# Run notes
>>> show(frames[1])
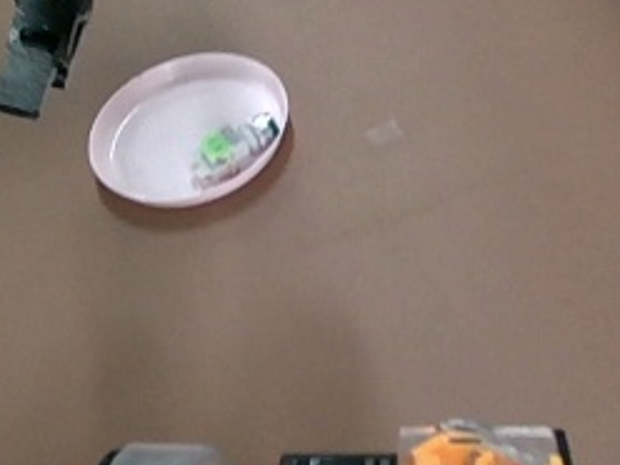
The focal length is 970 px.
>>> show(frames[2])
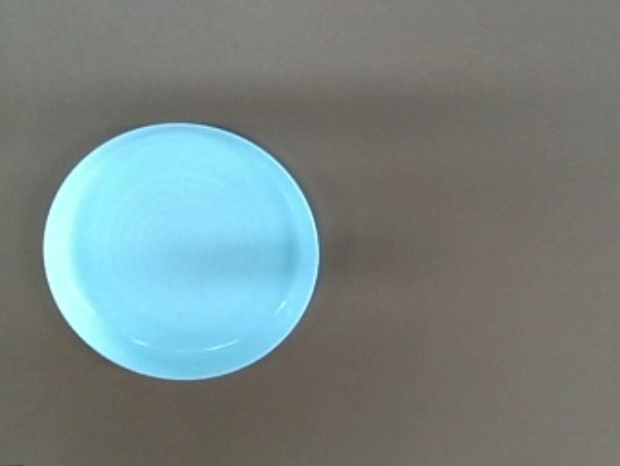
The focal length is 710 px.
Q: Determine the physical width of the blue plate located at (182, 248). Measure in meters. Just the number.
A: 0.186
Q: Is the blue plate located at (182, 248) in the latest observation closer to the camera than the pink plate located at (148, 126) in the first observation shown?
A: yes
